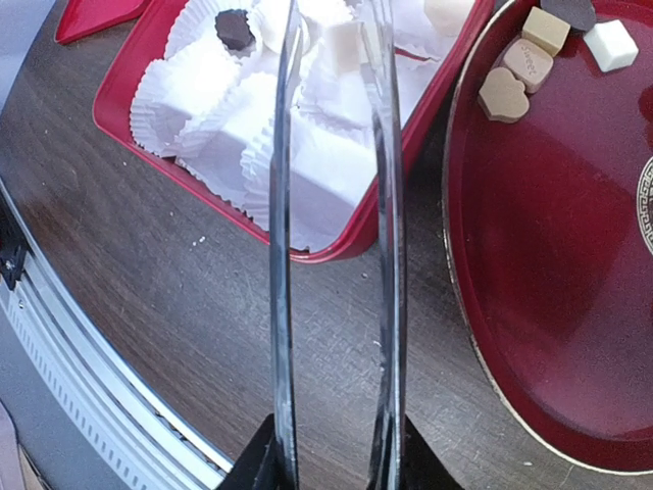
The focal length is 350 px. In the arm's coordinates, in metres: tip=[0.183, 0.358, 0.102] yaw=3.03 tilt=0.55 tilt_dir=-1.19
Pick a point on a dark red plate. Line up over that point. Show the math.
Dark red plate: at (551, 256)
Going straight down, the gripper lands at: (383, 353)
Gap right in the image ≈ 0.090 m
Gap up in the image ≈ 0.048 m
Image right, in the arm's axes = (cos(yaw), sin(yaw)) = (cos(3.03), sin(3.03)) = (-0.994, 0.111)
Image up, in the arm's axes = (-sin(yaw), cos(yaw)) = (-0.111, -0.994)
Move = gap right · image right + gap up · image up = 0.090 · (-0.994, 0.111) + 0.048 · (-0.111, -0.994) = (-0.095, -0.038) m
Goal = tip + move = (0.183, 0.358) + (-0.095, -0.038) = (0.088, 0.320) m
Distance to move = √((-0.095)² + (-0.038)²) = 0.102 m
Already lined up (within 0.02 m)? 0.102 ≥ 0.02, so no
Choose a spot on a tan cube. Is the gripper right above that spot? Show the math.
Tan cube: at (546, 29)
Going straight down, the gripper lands at: (383, 353)
Gap right in the image ≈ 0.102 m
Gap up in the image ≈ 0.168 m
Image right, in the arm's axes = (cos(yaw), sin(yaw)) = (cos(3.03), sin(3.03)) = (-0.994, 0.111)
Image up, in the arm's axes = (-sin(yaw), cos(yaw)) = (-0.111, -0.994)
Move = gap right · image right + gap up · image up = 0.102 · (-0.994, 0.111) + 0.168 · (-0.111, -0.994) = (-0.120, -0.156) m
Goal = tip + move = (0.183, 0.358) + (-0.120, -0.156) = (0.063, 0.202) m
Distance to move = √((-0.120)² + (-0.156)²) = 0.197 m
Lined up (within 0.02 m)? 0.197 ≥ 0.02, so no
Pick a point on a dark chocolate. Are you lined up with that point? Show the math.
Dark chocolate: at (236, 25)
Going straight down, the gripper lands at: (383, 353)
Gap right in the image ≈ -0.076 m
Gap up in the image ≈ 0.196 m
Image right, in the arm's axes = (cos(yaw), sin(yaw)) = (cos(3.03), sin(3.03)) = (-0.994, 0.111)
Image up, in the arm's axes = (-sin(yaw), cos(yaw)) = (-0.111, -0.994)
Move = gap right · image right + gap up · image up = -0.076 · (-0.994, 0.111) + 0.196 · (-0.111, -0.994) = (0.054, -0.203) m
Goal = tip + move = (0.183, 0.358) + (0.054, -0.203) = (0.237, 0.155) m
Distance to move = √(0.054² + (-0.203)²) = 0.210 m
Lined up (within 0.02 m)? 0.210 ≥ 0.02, so no
